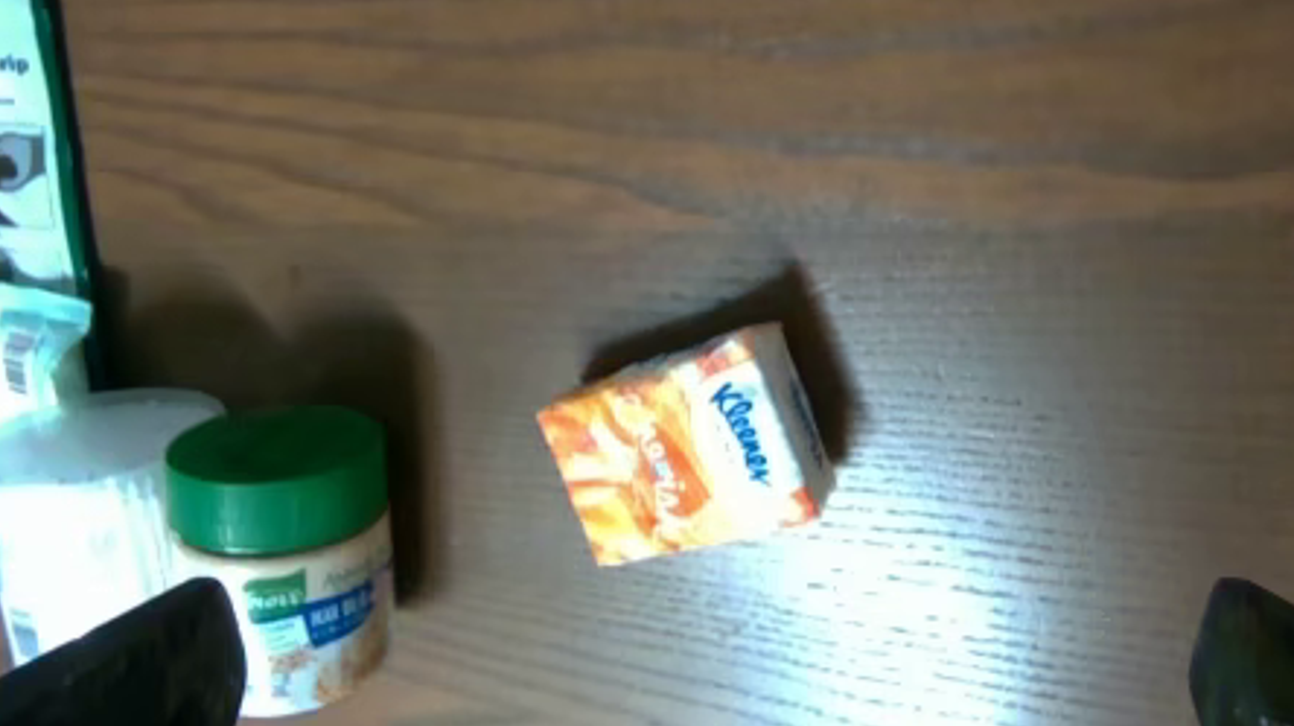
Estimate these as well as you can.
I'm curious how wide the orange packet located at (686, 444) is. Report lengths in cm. 5.2 centimetres
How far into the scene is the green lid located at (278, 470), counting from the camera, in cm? 28.3 centimetres
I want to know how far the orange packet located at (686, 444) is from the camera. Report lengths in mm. 254 millimetres
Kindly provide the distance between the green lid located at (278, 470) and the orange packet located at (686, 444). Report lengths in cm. 12.7 centimetres
